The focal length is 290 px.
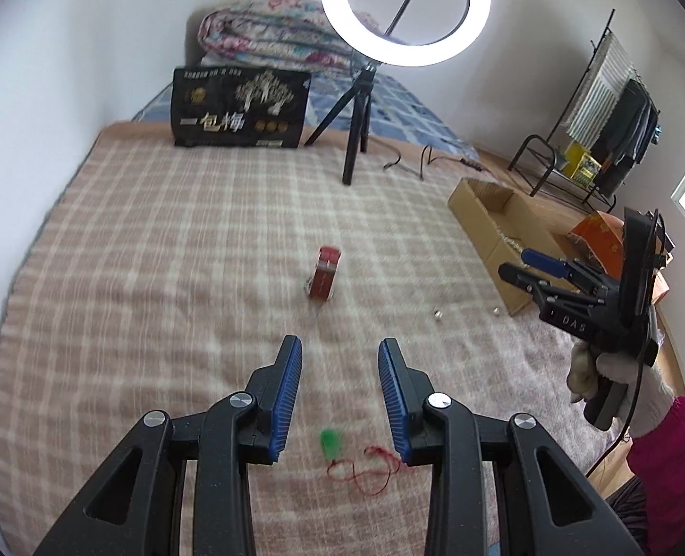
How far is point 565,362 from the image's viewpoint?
348 millimetres

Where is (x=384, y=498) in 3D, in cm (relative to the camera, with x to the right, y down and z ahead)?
(3.7, 19.5, 20.1)

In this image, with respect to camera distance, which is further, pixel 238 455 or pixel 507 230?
pixel 507 230

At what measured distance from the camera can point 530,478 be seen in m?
0.044

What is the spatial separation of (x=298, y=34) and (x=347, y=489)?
1.270 m

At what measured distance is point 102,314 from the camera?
21.9cm

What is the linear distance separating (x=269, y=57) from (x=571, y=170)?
222.8cm

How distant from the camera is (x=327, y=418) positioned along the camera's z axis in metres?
0.238

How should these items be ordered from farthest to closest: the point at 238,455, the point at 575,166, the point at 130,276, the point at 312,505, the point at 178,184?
the point at 575,166 → the point at 178,184 → the point at 130,276 → the point at 312,505 → the point at 238,455

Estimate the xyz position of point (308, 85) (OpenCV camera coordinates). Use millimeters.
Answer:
(-57, -327, 415)

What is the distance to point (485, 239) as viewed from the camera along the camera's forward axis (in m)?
0.424

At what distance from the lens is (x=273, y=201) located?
386 mm

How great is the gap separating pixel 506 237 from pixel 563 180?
2.521 m

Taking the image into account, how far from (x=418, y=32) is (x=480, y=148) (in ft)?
3.501

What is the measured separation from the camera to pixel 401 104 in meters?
0.993

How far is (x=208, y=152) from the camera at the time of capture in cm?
42.8

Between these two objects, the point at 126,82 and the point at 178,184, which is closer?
the point at 178,184

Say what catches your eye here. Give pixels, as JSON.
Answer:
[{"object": "red cord", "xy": [391, 468]}]
